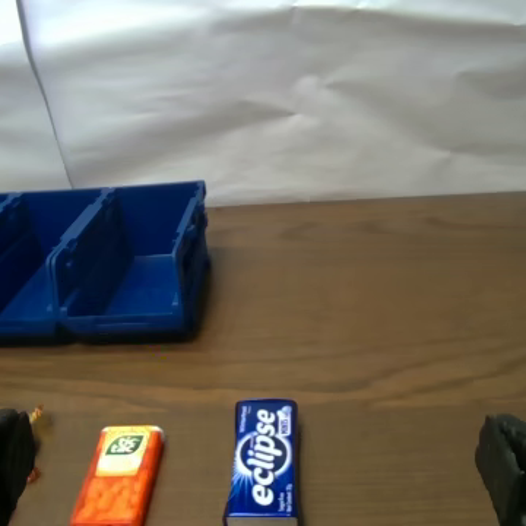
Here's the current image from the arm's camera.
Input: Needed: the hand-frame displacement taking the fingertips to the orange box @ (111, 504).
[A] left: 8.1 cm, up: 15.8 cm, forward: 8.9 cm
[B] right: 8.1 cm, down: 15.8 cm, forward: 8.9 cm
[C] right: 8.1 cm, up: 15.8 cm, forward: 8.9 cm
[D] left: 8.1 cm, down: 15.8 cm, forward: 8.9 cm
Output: [D]
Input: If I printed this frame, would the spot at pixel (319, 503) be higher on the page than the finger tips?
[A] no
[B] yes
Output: [A]
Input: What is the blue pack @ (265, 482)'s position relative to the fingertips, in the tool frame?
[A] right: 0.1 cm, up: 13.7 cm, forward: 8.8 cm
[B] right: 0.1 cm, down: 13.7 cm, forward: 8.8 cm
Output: [B]
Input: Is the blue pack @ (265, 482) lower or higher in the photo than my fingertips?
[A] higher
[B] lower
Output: [B]
